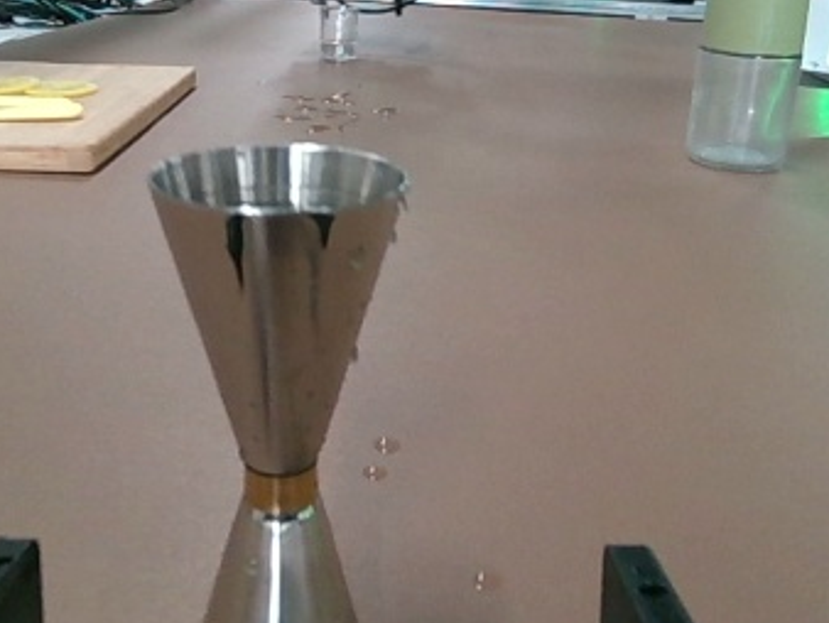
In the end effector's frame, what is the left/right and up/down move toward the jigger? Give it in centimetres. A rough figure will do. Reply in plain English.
Roughly 1 cm to the left and 6 cm up.
